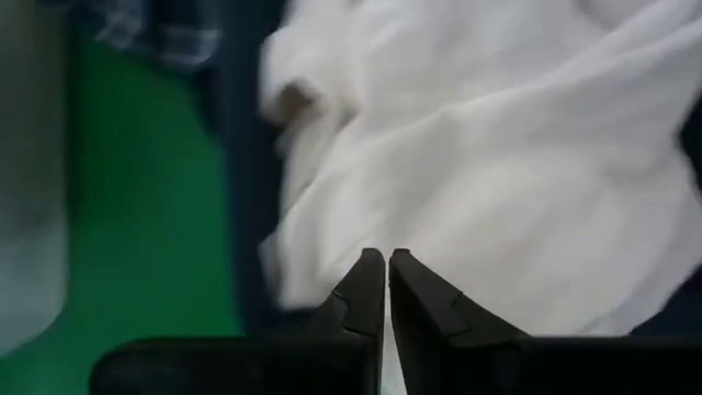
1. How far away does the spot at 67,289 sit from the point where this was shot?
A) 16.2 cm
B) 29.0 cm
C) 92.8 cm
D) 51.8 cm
B
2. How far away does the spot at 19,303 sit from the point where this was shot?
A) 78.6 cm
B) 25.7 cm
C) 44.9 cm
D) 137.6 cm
B
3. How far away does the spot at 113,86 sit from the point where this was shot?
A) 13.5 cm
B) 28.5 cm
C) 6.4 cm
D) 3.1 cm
B
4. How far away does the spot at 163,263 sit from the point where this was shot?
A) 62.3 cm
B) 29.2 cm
B
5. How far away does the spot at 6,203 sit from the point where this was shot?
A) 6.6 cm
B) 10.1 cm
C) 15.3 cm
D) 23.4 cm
D
